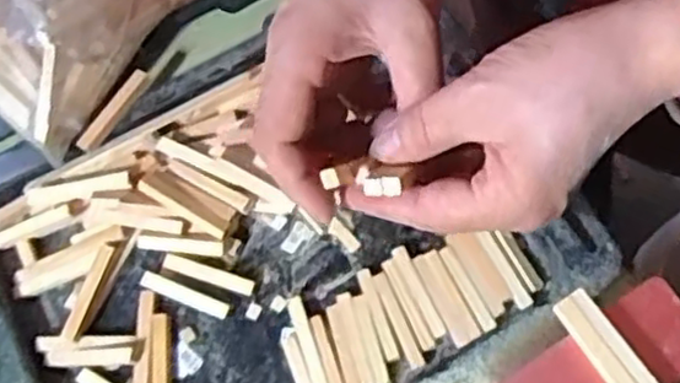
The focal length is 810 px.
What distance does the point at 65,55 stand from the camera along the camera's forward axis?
1.646ft

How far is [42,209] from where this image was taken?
1.712 feet

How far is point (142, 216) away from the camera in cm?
50.5

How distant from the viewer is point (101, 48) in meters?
0.515

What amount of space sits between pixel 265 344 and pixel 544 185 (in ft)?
0.748

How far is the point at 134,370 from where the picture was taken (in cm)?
49.0

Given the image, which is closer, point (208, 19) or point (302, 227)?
point (302, 227)

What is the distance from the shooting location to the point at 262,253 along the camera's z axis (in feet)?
1.667

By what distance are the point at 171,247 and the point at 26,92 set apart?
123 millimetres

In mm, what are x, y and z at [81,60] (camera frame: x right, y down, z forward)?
(-150, -78, 509)

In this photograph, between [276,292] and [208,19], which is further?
[208,19]

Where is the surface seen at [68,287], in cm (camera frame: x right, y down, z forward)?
(-16.1, 5.8, 52.1)

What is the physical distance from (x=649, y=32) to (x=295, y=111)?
0.149 m

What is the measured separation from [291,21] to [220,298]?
20.6 cm

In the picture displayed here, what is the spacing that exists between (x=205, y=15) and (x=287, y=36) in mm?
225

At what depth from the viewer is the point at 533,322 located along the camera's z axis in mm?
447

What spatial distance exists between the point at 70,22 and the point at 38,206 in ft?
0.369

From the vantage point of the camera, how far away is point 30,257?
525mm

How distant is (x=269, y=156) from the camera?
35.4 centimetres

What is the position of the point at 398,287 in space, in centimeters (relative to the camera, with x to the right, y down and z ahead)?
(3.6, 5.7, 48.0)
